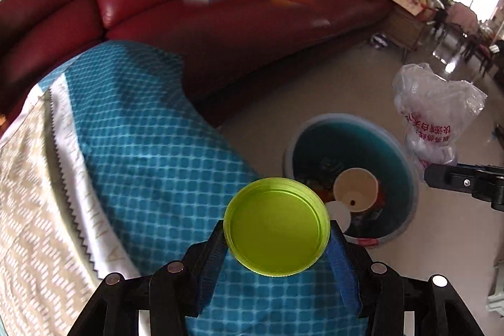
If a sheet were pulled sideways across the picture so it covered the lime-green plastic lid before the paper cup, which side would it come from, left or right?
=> left
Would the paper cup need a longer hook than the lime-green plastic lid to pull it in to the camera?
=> yes
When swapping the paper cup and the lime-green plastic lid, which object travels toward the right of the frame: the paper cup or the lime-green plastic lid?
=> the lime-green plastic lid
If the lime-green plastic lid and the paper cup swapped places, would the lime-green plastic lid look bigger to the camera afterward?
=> no
